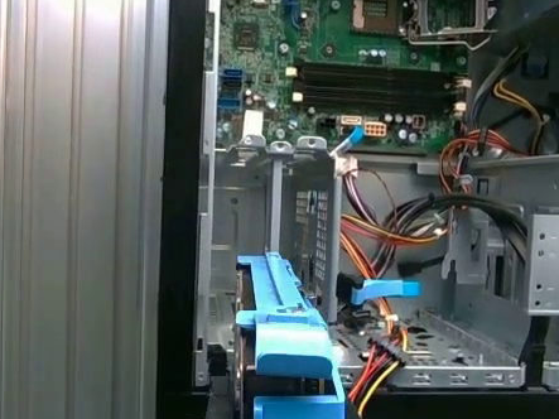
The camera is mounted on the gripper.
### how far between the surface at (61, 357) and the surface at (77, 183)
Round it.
6 in.

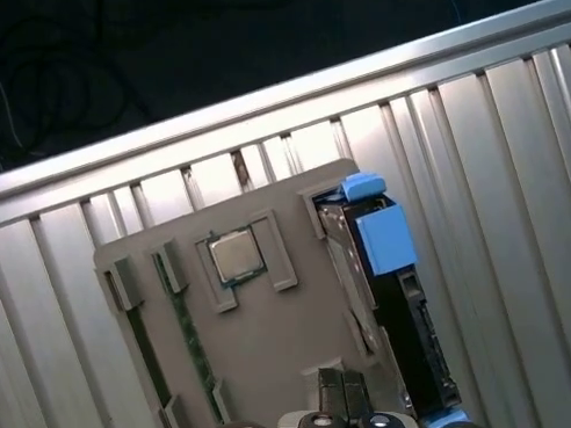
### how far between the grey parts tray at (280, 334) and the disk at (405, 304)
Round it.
7 in.

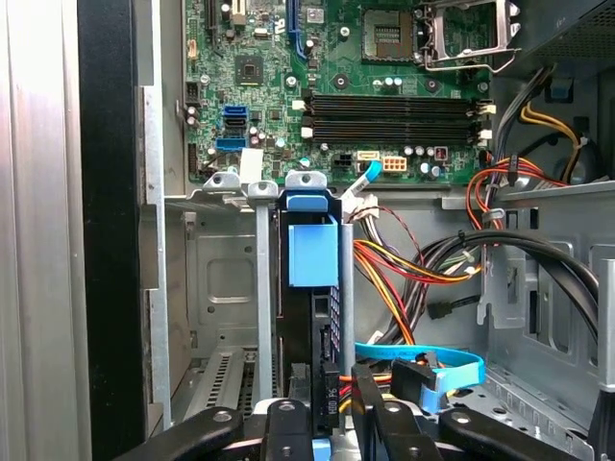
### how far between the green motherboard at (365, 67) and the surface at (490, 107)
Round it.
4 in.

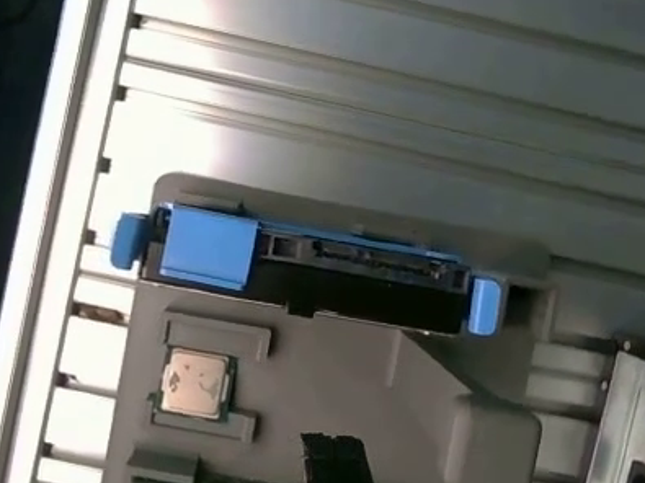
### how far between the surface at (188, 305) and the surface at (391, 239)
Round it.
4 in.

